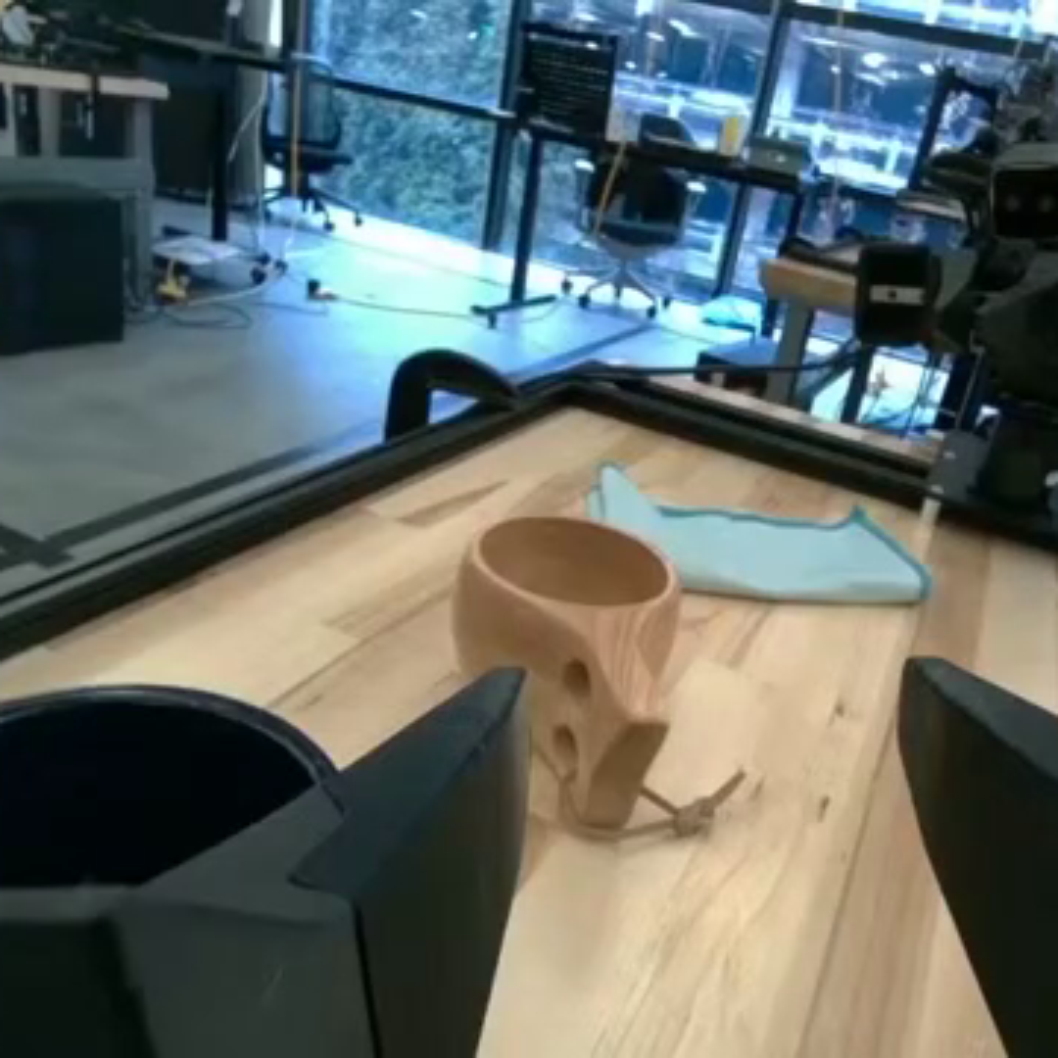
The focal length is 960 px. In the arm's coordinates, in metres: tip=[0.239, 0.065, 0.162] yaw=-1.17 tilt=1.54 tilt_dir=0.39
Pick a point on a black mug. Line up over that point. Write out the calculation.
Black mug: at (24, 809)
Where the gripper would land: below the image
Error right in the image ≈ -0.131 m
Error up in the image ≈ 0.088 m
Image right, in the arm's axes = (cos(yaw), sin(yaw)) = (cos(-1.17), sin(-1.17)) = (0.390, -0.921)
Image up, in the arm's axes = (-sin(yaw), cos(yaw)) = (0.921, 0.390)
Move = error right × image right + error up × image up = -0.131 × (0.390, -0.921) + 0.088 × (0.921, 0.390) = (0.030, 0.155) m
New position = tip + move = (0.239, 0.065) + (0.030, 0.155) = (0.269, 0.220) m
Length of the move = √(0.030² + 0.155²) = 0.158 m
Lined up already (within 0.02 m)? 0.158 ≥ 0.02, so no
